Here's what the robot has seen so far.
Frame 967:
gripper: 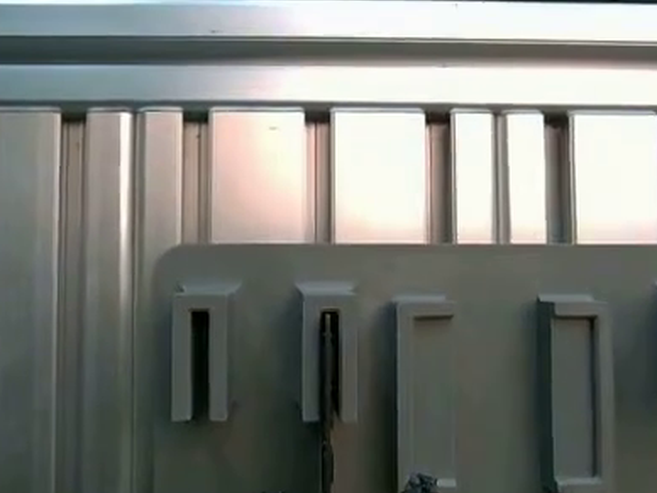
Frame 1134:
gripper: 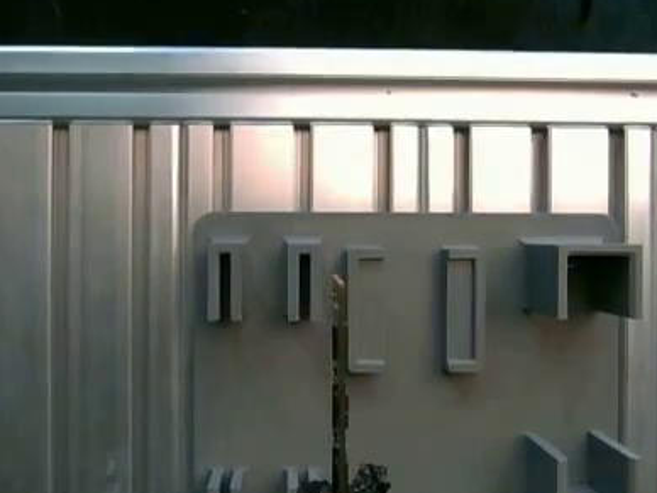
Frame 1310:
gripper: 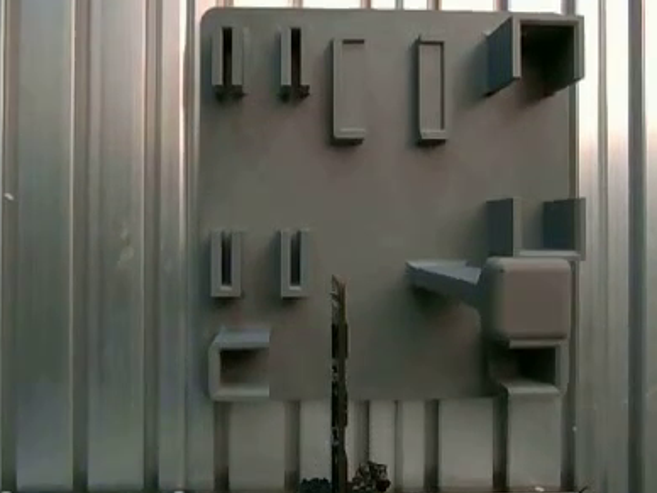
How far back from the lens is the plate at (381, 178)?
375 millimeters from the camera.
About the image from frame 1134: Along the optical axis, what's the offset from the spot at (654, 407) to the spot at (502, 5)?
821 millimeters behind.
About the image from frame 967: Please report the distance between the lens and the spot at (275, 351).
The camera is 208 millimeters from the spot at (275, 351).
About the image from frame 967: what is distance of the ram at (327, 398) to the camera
Looks like 188 millimeters.
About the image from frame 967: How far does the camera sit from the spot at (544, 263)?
Roughly 216 millimeters from the viewpoint.
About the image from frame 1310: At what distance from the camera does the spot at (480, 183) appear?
About 379 millimeters.
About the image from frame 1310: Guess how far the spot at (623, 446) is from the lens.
I'd estimate 396 millimeters.
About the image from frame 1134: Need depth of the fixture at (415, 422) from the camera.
About 331 millimeters from the camera.
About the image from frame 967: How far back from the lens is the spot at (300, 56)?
Approximately 221 millimeters.
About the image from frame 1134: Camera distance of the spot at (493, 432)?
Its depth is about 335 millimeters.
